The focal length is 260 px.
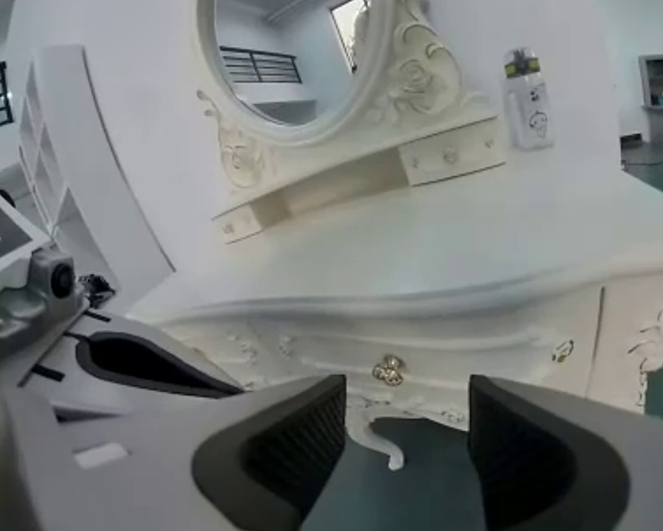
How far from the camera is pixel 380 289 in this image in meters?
0.21

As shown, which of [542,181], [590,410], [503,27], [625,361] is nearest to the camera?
[590,410]

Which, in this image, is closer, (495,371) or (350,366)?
(495,371)

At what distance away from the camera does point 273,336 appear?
356 millimetres

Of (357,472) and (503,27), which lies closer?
(503,27)

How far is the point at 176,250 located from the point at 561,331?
125.5cm

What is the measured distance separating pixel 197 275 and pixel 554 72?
837 mm

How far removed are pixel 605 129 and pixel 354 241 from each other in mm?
553

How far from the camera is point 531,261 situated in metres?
0.14

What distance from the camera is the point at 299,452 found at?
76 millimetres

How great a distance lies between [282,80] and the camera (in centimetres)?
518.5

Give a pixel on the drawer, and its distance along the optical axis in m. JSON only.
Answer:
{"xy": [459, 352], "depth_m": 0.205}

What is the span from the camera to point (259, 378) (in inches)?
18.17

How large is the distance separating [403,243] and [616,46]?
12.278ft

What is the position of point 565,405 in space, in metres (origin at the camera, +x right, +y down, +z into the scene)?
(0.062, 0.042, 0.051)

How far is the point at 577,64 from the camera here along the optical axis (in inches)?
10.53

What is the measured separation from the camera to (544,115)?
0.30m

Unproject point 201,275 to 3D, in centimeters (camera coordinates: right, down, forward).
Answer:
(-28.0, 2.2, 57.7)
